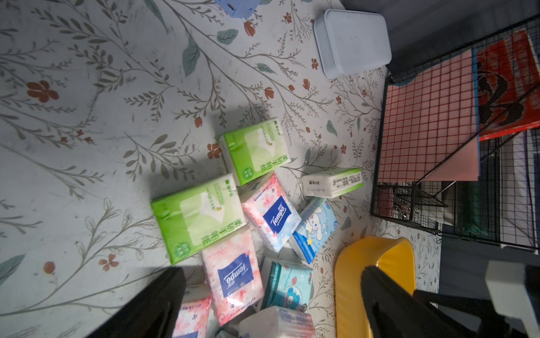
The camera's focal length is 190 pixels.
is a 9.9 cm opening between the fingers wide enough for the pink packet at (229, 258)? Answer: Yep
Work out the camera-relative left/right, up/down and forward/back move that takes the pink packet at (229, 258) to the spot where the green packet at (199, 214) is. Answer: Left 2.3 cm / up 4.3 cm / back 1.4 cm
